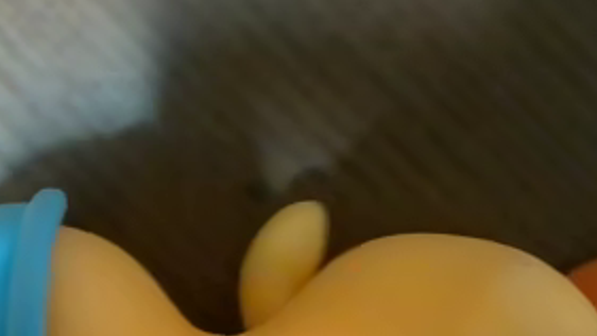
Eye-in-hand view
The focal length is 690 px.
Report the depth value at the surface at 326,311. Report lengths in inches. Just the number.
4

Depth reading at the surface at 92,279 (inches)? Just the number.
4

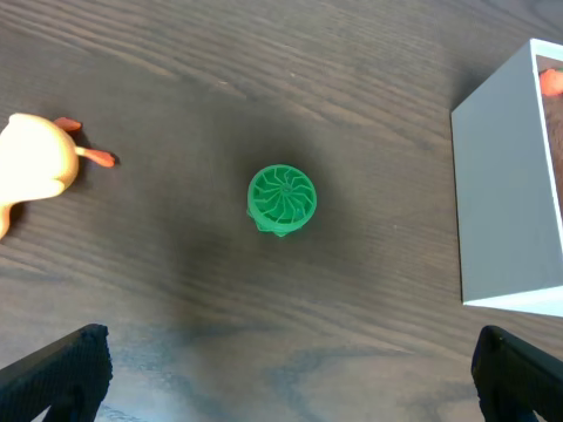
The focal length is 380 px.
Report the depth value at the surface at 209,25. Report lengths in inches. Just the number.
14

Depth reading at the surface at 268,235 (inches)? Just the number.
12

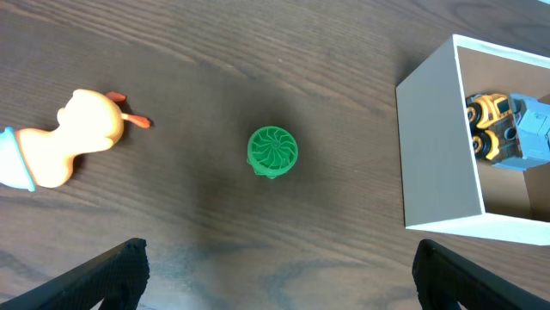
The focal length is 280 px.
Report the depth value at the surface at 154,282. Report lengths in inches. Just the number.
10

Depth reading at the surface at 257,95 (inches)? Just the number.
13

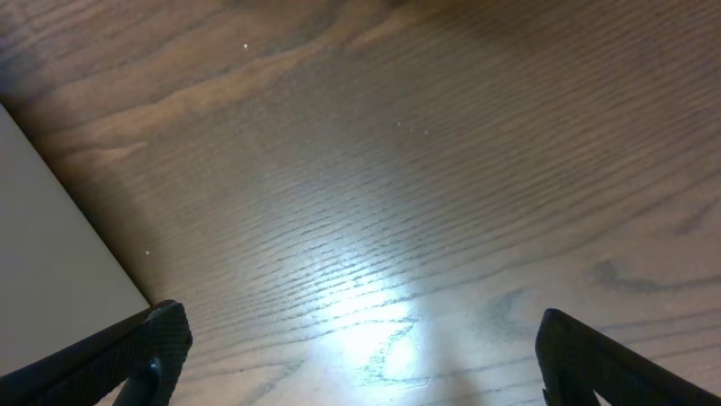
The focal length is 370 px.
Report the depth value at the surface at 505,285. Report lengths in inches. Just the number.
9

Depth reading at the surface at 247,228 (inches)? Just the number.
9

